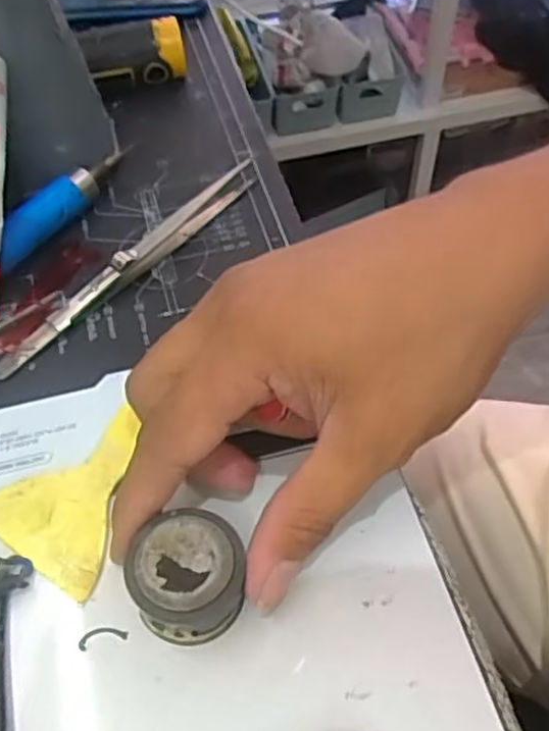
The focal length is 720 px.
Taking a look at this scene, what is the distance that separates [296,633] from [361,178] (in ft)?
4.094

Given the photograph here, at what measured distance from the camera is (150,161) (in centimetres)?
37.0

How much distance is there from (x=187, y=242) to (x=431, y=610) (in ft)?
0.641

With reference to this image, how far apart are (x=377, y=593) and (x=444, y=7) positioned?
110.2 cm

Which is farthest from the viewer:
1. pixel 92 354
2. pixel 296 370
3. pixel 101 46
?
pixel 101 46

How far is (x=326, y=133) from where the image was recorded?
113.9cm

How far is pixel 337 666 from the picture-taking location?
0.740 ft

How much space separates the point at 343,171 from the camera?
137.5 cm

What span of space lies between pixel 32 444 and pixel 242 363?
0.359 feet

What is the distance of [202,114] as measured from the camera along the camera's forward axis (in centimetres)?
39.8

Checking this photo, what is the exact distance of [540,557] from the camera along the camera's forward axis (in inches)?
16.88

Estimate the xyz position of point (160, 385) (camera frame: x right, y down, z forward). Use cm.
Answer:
(-3.9, 0.7, 24.3)

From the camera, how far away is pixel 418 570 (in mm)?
245

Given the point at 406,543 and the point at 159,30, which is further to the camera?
the point at 159,30

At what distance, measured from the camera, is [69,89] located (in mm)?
343

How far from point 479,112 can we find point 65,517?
1.118 m

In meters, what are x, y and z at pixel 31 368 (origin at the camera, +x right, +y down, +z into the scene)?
(-0.101, 0.001, 0.295)

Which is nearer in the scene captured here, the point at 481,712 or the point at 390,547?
the point at 481,712

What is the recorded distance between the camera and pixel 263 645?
0.228 m

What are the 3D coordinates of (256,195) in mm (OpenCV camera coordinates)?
(-9, -81, 355)

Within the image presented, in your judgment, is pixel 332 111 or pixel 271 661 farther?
pixel 332 111

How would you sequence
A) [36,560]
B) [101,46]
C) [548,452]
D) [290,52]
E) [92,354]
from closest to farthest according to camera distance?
[36,560] < [92,354] < [101,46] < [548,452] < [290,52]

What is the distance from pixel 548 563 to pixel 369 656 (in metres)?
0.236
